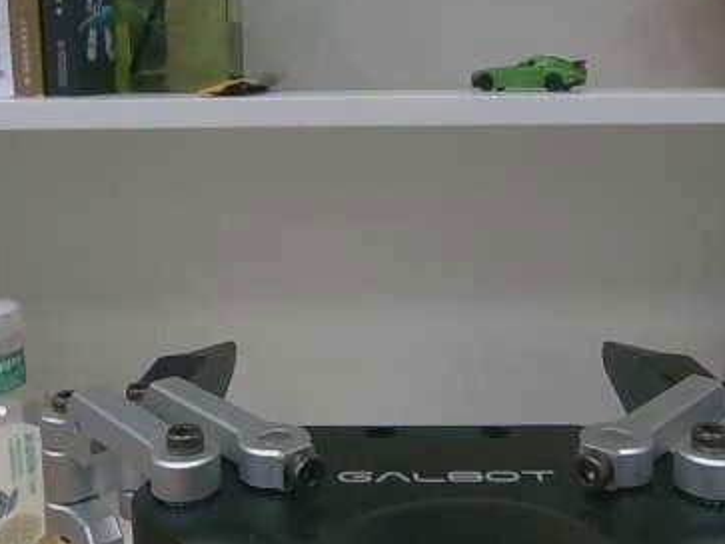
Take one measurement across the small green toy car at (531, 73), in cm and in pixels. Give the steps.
Actual size ≈ 7.8 cm
Opposite edges: (474, 73), (586, 73)
Apparent size = 586 - 474 = 112 px
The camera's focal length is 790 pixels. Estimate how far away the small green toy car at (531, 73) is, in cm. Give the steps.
Depth = focal length * actual size / apparent size = 790 * 7.8 / 112 = 55.0 cm
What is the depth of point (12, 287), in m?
0.741
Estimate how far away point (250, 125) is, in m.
0.486
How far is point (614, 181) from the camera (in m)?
0.733
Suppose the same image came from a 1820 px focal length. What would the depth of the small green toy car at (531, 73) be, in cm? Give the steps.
Depth = focal length * actual size / apparent size = 1820 * 7.8 / 112 = 126.8 cm
